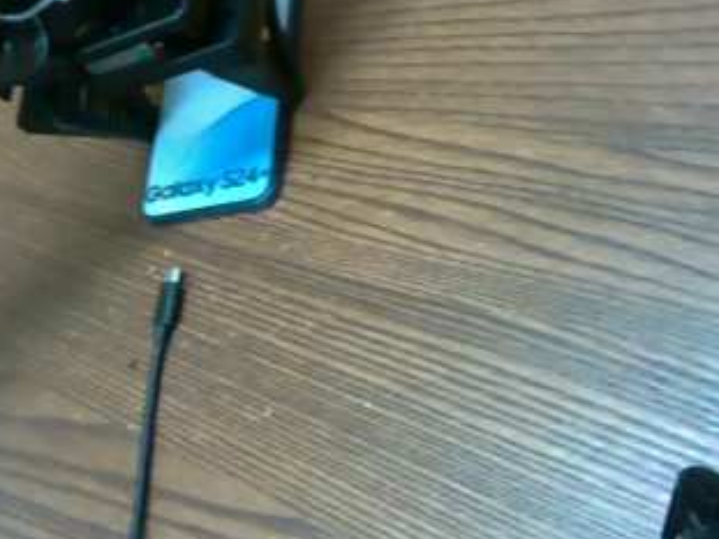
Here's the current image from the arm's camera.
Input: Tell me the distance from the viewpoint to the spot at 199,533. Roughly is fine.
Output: The spot at 199,533 sits about 29 cm away.
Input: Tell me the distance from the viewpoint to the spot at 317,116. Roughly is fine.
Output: The spot at 317,116 sits about 34 cm away.
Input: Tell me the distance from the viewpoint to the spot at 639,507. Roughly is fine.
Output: The spot at 639,507 sits about 23 cm away.
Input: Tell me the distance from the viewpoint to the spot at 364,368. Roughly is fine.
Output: The spot at 364,368 sits about 29 cm away.
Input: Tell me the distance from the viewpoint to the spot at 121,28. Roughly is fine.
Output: The spot at 121,28 sits about 26 cm away.
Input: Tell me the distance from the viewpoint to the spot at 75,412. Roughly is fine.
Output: The spot at 75,412 sits about 34 cm away.
